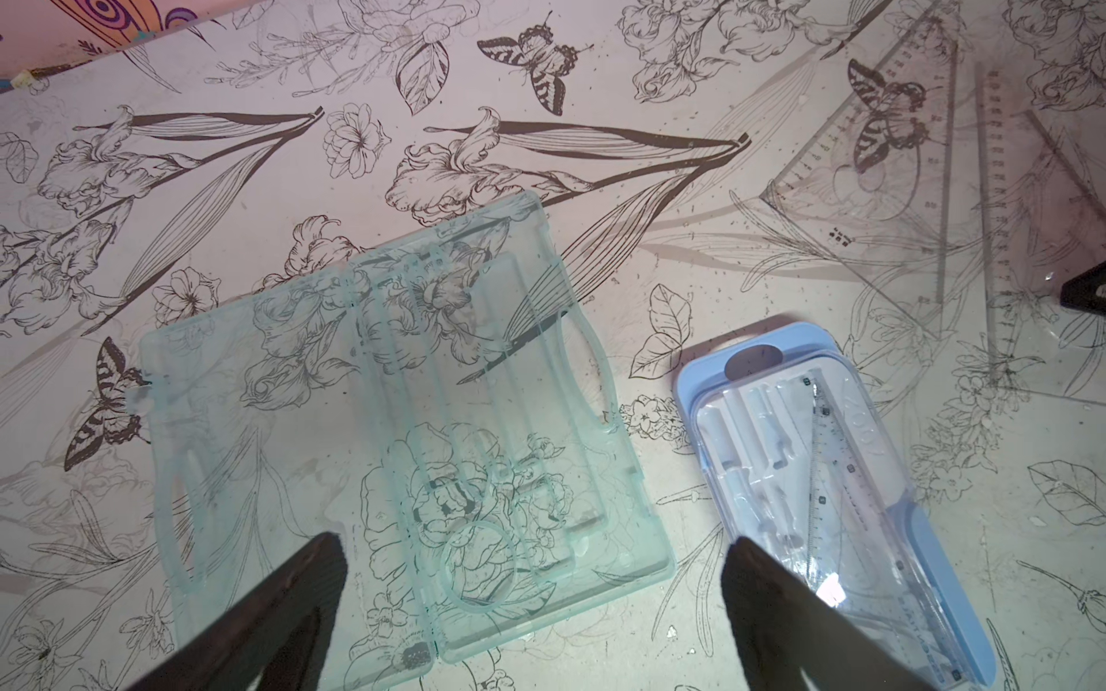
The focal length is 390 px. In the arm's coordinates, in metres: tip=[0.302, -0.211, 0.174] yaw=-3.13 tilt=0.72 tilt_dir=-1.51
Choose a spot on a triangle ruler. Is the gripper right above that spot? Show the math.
Triangle ruler: pixel (838, 467)
Where the gripper would land: (548, 487)
Gap right in the picture ≈ 0.173 m
Gap up in the picture ≈ 0.011 m
Picture right, in the arm's axes = (cos(yaw), sin(yaw)) = (cos(-3.13), sin(-3.13)) = (-1.000, -0.012)
Picture up, in the arm's axes = (-sin(yaw), cos(yaw)) = (0.012, -1.000)
Move = gap right × picture right + gap up × picture up = 0.173 × (-1.000, -0.012) + 0.011 × (0.012, -1.000) = (-0.173, -0.013) m
Goal = tip + move = (0.302, -0.211) + (-0.173, -0.013) = (0.129, -0.224) m
Length of the move = √((-0.173)² + (-0.013)²) = 0.173 m
Lined up (within 0.02 m)? 0.173 ≥ 0.02, so no
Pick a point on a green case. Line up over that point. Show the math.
Green case: pixel (389, 448)
Where the gripper would land: (548, 487)
Gap right in the picture ≈ -0.109 m
Gap up in the picture ≈ 0.023 m
Picture right, in the arm's axes = (cos(yaw), sin(yaw)) = (cos(-3.13), sin(-3.13)) = (-1.000, -0.012)
Picture up, in the arm's axes = (-sin(yaw), cos(yaw)) = (0.012, -1.000)
Move = gap right × picture right + gap up × picture up = -0.109 × (-1.000, -0.012) + 0.023 × (0.012, -1.000) = (0.109, -0.022) m
Goal = tip + move = (0.302, -0.211) + (0.109, -0.022) = (0.411, -0.233) m
Length of the move = √(0.109² + (-0.022)²) = 0.111 m
Already lined up (within 0.02 m)? 0.111 ≥ 0.02, so no
